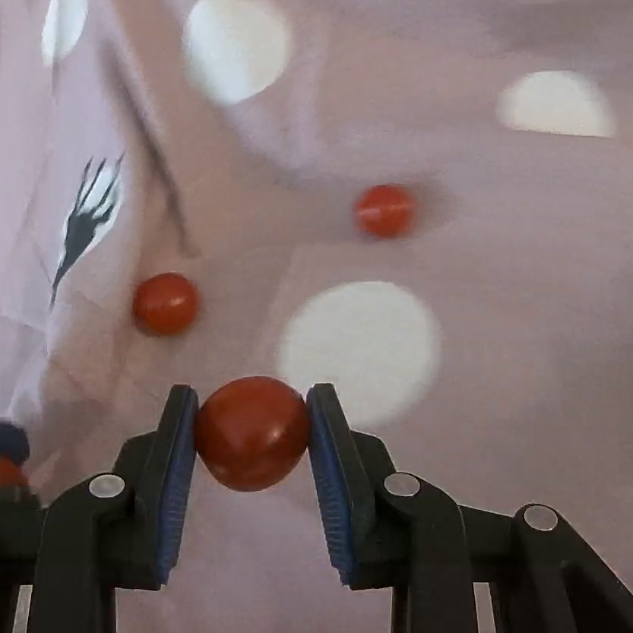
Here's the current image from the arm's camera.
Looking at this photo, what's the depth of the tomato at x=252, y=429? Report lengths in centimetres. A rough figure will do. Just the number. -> 11
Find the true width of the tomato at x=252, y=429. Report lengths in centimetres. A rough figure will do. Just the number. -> 3
